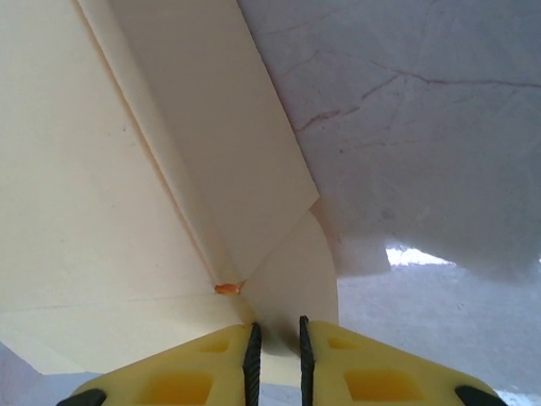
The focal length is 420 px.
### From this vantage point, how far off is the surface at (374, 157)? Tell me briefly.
Roughly 10.0 centimeters from the viewpoint.

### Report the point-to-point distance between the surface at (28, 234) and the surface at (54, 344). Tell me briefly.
They're about 5.3 centimeters apart.

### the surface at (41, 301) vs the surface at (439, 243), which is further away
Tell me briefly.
The surface at (41, 301) is further.

